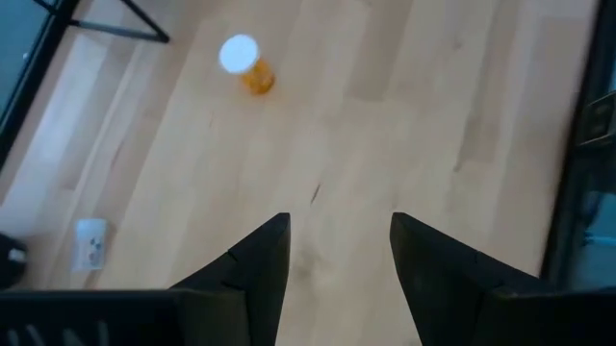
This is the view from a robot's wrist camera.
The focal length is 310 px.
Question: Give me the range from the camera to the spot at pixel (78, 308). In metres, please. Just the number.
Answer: 0.036

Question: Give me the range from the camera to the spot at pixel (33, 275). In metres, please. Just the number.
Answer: 0.422

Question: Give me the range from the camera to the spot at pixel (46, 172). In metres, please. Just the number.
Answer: 0.454

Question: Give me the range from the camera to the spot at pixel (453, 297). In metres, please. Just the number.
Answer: 0.063

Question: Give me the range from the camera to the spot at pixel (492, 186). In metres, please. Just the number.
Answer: 0.323

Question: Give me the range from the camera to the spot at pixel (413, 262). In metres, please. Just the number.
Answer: 0.083

